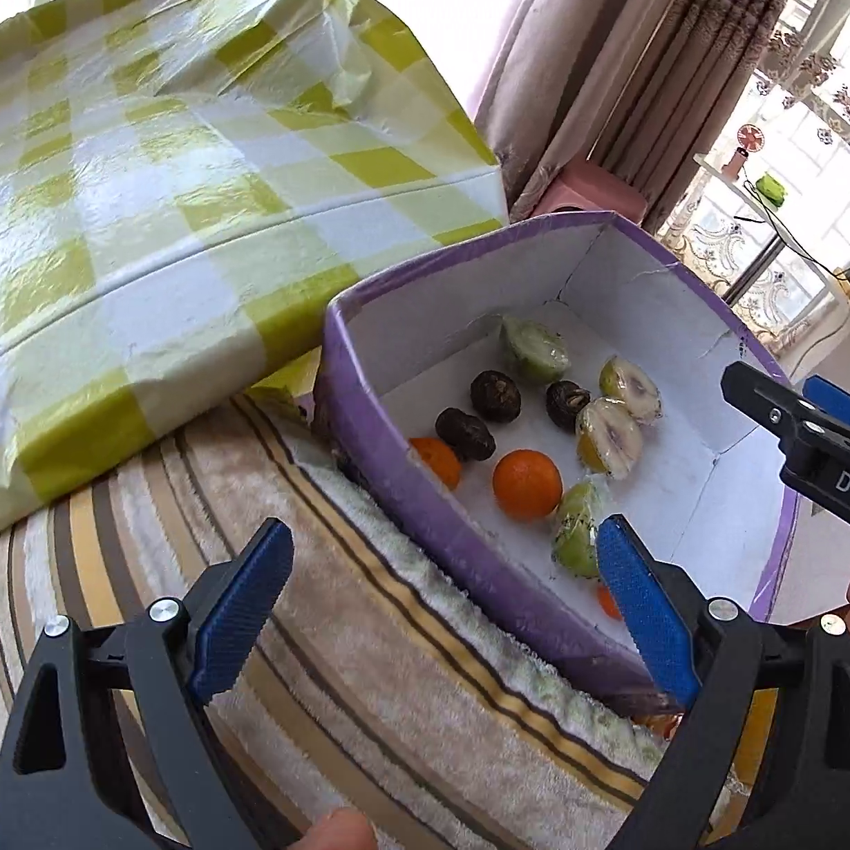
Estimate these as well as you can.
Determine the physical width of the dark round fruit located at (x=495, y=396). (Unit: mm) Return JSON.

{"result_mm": 36}

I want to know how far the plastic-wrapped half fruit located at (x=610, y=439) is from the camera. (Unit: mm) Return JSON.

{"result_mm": 297}

